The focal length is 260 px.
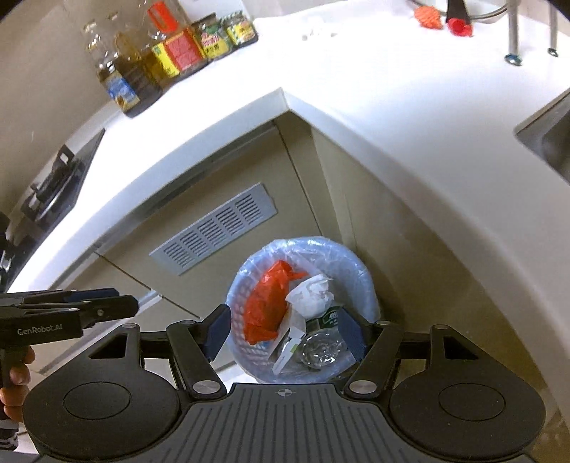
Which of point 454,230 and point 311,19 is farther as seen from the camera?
point 311,19

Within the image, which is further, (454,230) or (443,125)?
(443,125)

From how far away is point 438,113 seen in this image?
17.9 cm

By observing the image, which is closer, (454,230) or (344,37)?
(454,230)

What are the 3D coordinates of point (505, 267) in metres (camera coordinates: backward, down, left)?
(-0.105, 0.012, -0.121)

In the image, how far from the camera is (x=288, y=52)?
1.262 ft

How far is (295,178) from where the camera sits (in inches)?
17.28

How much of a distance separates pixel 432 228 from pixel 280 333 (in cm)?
28.7

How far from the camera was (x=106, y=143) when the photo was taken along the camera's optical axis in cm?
50.0

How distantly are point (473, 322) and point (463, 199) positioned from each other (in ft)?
0.445

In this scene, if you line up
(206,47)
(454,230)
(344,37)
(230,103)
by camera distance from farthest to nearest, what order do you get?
1. (206,47)
2. (344,37)
3. (230,103)
4. (454,230)

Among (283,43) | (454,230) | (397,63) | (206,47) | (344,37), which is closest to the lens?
(454,230)

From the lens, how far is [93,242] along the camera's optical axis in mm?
332

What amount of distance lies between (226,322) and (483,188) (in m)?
0.171

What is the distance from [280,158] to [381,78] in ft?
0.663

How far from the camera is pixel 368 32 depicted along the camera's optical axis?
1.152 ft

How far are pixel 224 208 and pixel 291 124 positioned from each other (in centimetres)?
16.8

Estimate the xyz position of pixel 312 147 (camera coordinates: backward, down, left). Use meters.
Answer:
(-0.405, -0.157, -0.051)

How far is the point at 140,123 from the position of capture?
0.453m

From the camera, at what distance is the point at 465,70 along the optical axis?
0.207 metres

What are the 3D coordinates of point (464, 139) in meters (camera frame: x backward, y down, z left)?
(-0.155, -0.080, -0.139)

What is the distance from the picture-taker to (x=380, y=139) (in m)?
0.181

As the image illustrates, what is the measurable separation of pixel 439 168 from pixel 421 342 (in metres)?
0.124
